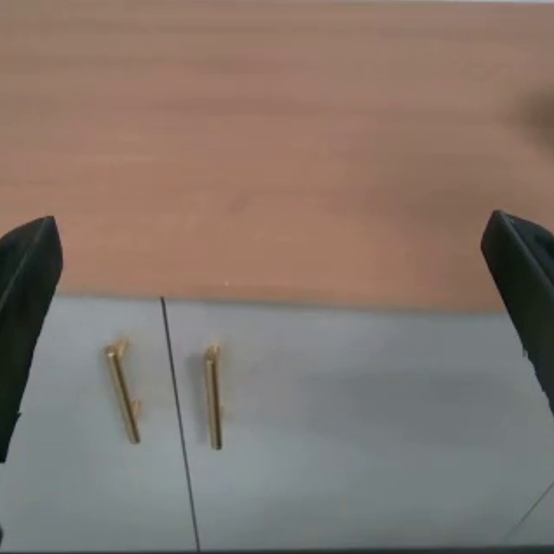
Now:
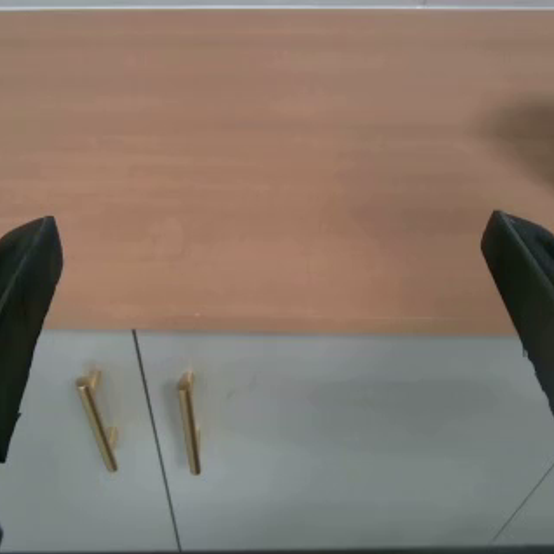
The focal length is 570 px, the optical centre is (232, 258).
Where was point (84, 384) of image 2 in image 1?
[112, 351]
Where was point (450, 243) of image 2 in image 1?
[478, 224]
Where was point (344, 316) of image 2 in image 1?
[370, 290]
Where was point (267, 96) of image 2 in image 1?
[297, 81]
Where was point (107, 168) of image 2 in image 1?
[138, 144]
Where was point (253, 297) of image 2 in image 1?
[280, 269]
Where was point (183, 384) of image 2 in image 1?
[210, 354]
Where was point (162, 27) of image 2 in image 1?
[194, 13]
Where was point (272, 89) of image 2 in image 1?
[302, 74]
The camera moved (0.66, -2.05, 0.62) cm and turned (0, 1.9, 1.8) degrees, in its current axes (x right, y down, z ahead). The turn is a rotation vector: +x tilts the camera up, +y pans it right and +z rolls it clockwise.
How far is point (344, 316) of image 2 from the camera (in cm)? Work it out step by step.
Match in image 1: (370, 290)
Lens distortion: small
Without the rotation = (370, 290) rotated by (0, -1.9, -1.8) degrees = (351, 286)
Parallax in y = 286 - 316 = -30 px
Pixels from centre = 286 - 258 = 28 px
Depth = (focal length * move down - pixels from centre * move ahead) / parallax = (570 * (-2.05) - 28 * 0.62) / (-30) = (-1168.5 - 17.36) / (-30) = -1185.86 / (-30) = 39.5 cm
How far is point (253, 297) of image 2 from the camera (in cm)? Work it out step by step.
Match in image 1: (280, 269)
Lens distortion: small
Without the rotation = (280, 269) rotated by (0, -1.9, -1.8) degrees = (261, 268)
Parallax in y = 268 - 297 = -29 px
Pixels from centre = 268 - 258 = 10 px
Depth = (focal length * move down - pixels from centre * move ahead) / parallax = (570 * (-2.05) - 10 * 0.62) / (-29) = (-1168.5 - 6.2) / (-29) = -1174.7 / (-29) = 40.5 cm
